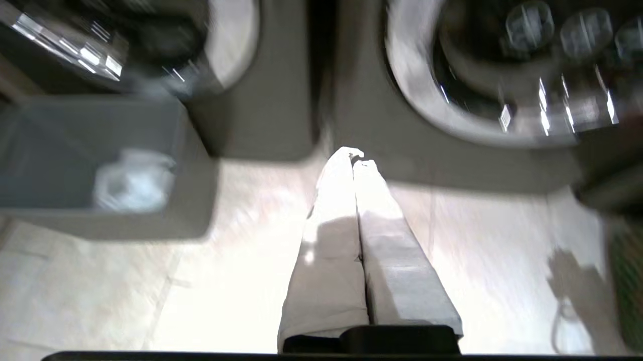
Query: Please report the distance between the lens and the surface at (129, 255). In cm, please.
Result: Approx. 92.4cm
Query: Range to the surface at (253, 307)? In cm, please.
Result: Approx. 85.1cm
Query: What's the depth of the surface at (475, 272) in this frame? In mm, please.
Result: Approx. 860mm
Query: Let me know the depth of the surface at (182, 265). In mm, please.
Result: Approx. 905mm
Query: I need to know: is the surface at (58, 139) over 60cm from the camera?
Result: Yep
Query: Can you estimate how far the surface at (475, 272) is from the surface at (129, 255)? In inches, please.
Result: Approx. 37.7in
